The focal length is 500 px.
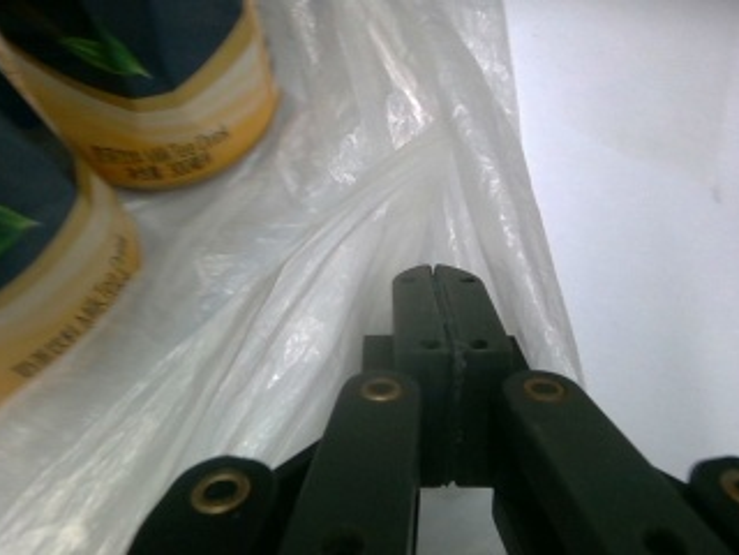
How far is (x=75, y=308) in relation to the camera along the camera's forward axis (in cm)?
9.4

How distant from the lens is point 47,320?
0.089m

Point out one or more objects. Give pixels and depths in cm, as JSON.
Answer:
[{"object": "bottle bases", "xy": [1, 313], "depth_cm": 8.1}]

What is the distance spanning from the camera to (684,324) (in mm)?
117

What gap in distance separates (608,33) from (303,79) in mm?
107

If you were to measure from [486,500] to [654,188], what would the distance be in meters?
0.103

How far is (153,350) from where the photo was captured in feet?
0.356

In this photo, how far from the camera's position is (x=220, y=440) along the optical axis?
9.7 cm

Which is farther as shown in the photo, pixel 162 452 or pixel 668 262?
pixel 668 262

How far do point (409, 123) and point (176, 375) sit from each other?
8.3 cm

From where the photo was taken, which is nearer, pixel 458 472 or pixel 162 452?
pixel 458 472

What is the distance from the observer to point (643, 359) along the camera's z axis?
4.43 inches

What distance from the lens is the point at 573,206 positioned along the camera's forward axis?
0.433ft

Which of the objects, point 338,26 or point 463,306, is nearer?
point 463,306

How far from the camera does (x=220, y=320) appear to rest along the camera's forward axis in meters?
0.113

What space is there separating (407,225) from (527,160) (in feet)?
0.159

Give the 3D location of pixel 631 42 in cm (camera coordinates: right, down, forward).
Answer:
(8.9, -8.0, 16.7)

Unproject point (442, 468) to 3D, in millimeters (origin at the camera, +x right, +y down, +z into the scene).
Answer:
(12, 30, 79)
